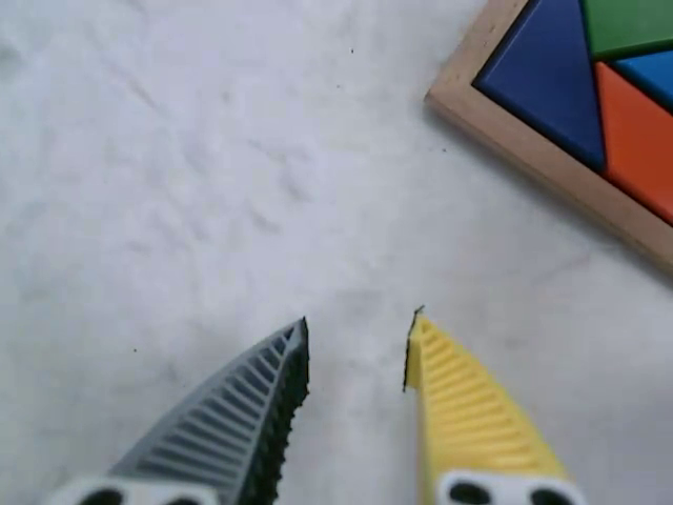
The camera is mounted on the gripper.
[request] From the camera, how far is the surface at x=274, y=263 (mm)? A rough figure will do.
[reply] The camera is 167 millimetres from the surface at x=274, y=263.
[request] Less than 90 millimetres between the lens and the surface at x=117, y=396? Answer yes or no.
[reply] No
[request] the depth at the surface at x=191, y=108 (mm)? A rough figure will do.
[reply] Estimated at 166 millimetres.
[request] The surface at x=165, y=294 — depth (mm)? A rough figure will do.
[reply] 170 millimetres or so.
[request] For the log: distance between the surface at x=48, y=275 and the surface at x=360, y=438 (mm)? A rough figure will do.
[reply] The distance is about 127 millimetres.
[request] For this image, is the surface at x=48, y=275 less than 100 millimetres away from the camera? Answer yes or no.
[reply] No
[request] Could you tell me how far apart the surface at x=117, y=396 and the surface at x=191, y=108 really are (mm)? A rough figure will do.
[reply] Roughly 107 millimetres in a straight line.
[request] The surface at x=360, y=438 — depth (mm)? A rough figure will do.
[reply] The camera is 169 millimetres from the surface at x=360, y=438.
